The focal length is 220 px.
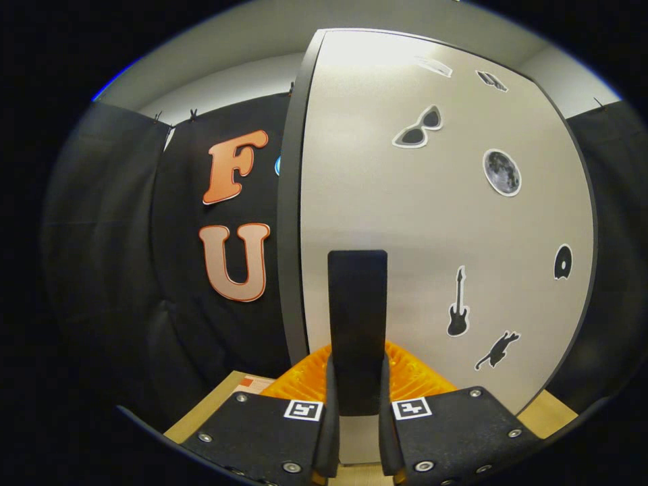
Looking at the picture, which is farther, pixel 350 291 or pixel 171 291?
pixel 171 291

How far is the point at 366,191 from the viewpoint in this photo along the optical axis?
0.142 m

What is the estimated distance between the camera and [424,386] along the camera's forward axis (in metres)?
0.073

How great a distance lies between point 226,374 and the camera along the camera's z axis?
697 millimetres

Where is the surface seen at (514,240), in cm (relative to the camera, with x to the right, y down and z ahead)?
(15.3, -0.4, 13.0)

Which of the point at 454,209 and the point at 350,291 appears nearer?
the point at 350,291

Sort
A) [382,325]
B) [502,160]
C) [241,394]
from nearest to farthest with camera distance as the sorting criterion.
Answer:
[241,394] < [382,325] < [502,160]

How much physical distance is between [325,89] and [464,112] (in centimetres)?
12.2

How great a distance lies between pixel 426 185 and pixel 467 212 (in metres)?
0.038

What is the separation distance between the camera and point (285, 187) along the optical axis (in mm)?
147

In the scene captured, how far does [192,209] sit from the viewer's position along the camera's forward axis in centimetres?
73.2

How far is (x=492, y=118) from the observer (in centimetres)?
12.7

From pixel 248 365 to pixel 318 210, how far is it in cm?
83.0

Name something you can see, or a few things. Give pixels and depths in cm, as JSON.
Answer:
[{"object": "cabinet door", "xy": [443, 223], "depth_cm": 13.7}]

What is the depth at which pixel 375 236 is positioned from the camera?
0.465 feet

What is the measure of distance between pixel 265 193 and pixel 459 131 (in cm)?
61.9

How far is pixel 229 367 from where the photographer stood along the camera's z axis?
0.700 meters

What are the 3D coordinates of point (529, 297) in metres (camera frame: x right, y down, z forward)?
(0.182, 0.055, 0.128)
